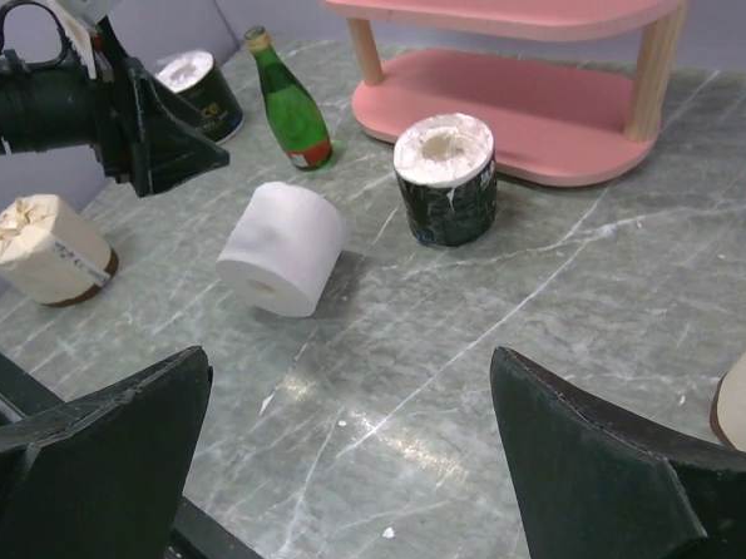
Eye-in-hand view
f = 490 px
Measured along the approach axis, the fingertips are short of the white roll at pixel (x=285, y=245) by 27 cm.
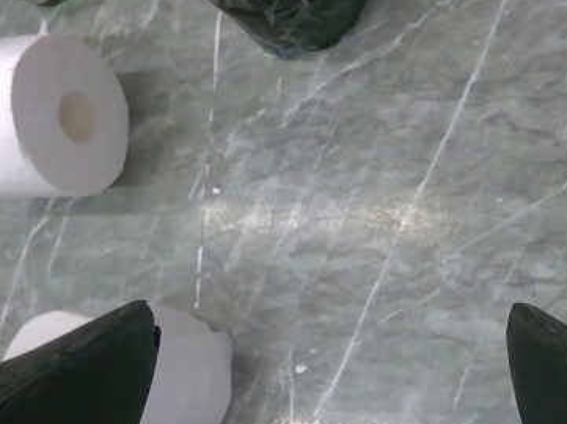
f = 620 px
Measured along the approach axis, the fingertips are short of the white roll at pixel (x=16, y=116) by 22 cm.
